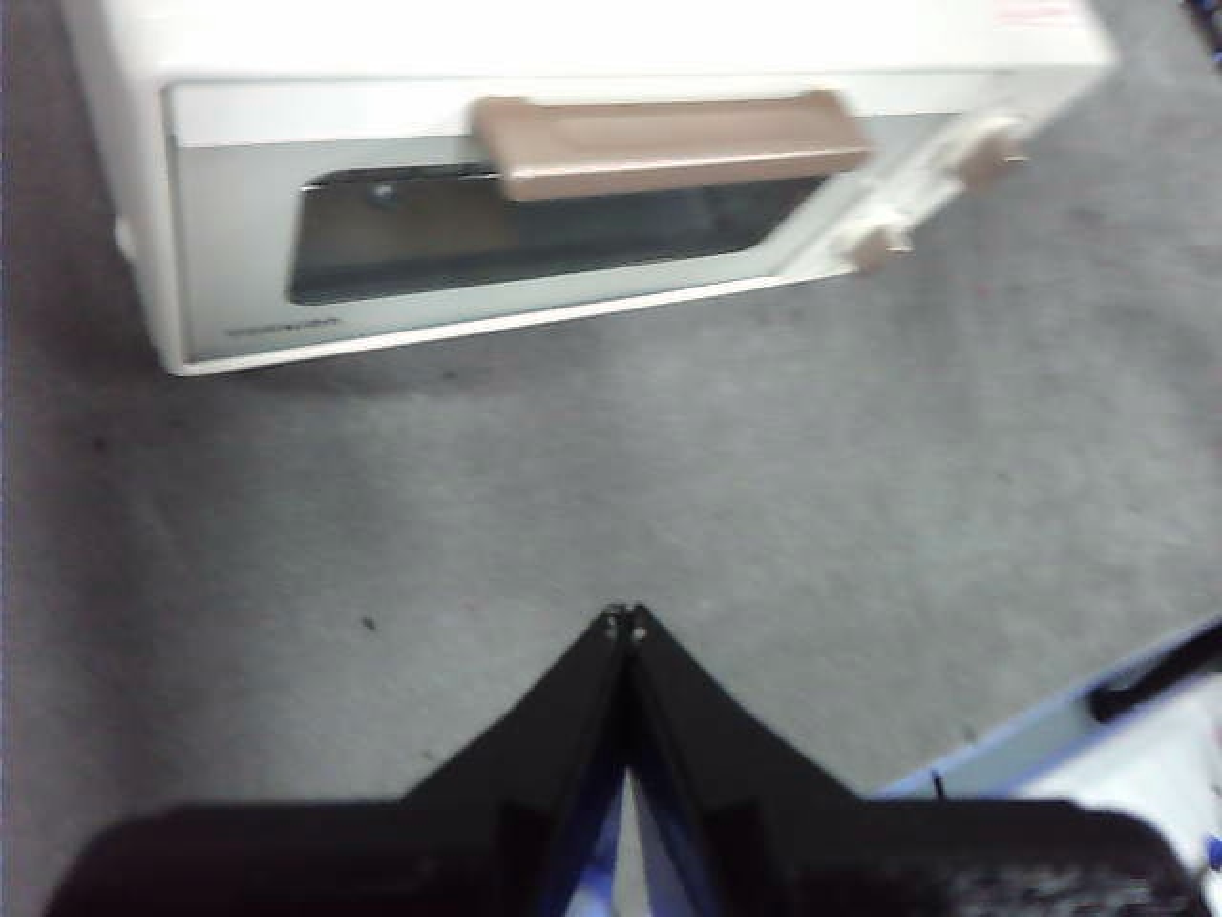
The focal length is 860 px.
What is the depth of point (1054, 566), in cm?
53.1
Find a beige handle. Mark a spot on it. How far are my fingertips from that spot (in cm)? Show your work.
Where the fingertips would meet: at (632, 668), depth ≈ 12.3 cm
Beige handle: at (554, 151), depth ≈ 23.1 cm
Ahead = object depth − fingertip depth = 23.1 − 12.3 = 10.8 cm
Right of the fingertips ≈ -2.0 cm
Down from the fingertips ≈ -11.2 cm
Distance = √(ahead² + right² + down²) = √(10.8² + (-2.0)² + (-11.2)²) = 15.7 cm
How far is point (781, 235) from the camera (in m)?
0.416
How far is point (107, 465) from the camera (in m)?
0.342
